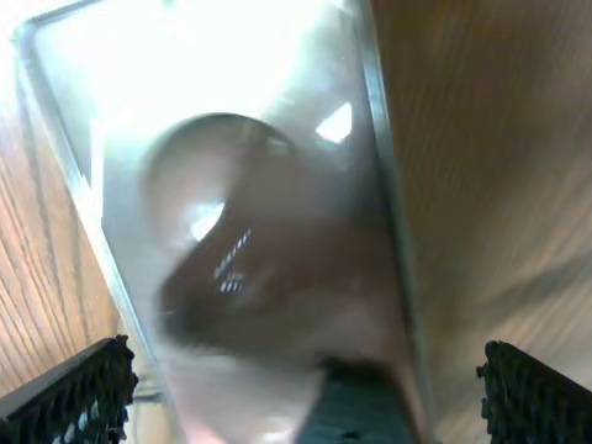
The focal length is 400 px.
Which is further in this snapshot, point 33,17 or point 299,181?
point 299,181

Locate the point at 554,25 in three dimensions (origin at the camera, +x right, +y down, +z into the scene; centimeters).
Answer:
(10.9, -8.3, 16.1)

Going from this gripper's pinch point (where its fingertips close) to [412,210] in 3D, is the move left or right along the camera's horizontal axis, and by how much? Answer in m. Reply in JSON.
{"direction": "right", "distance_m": 0.059}

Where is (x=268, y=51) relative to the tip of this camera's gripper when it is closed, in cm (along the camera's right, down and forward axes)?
(-1.5, -10.2, 6.6)

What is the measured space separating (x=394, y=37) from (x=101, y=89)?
0.121 metres

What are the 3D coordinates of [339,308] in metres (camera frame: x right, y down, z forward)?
(0.028, 0.055, 0.253)

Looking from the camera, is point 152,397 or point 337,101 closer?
point 337,101

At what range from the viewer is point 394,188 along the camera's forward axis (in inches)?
8.02

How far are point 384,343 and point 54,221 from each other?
0.701 feet

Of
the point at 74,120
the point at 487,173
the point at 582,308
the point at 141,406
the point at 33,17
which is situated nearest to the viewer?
the point at 33,17

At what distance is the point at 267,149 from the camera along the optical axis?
186 mm

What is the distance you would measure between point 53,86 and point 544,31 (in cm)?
20.4

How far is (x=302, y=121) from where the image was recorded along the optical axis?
0.180m

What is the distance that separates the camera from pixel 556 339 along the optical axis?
0.968 ft

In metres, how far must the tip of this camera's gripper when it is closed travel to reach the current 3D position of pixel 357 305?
0.162

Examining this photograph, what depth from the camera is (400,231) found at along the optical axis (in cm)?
22.1

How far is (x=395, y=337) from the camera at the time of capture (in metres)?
0.276

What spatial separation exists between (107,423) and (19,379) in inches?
9.57

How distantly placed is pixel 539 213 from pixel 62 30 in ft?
0.805

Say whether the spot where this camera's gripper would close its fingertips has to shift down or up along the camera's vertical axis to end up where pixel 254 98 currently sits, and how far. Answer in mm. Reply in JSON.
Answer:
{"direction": "up", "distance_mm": 87}

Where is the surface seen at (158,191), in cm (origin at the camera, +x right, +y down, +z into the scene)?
(-6.6, -1.5, 19.6)

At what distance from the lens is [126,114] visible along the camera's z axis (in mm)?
174

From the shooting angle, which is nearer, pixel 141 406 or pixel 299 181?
pixel 299 181

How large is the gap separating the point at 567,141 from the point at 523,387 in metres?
0.166

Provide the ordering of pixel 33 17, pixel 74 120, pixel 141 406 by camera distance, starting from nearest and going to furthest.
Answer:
1. pixel 33 17
2. pixel 74 120
3. pixel 141 406

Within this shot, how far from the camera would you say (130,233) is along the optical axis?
8.27 inches

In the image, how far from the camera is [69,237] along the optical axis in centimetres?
21.0
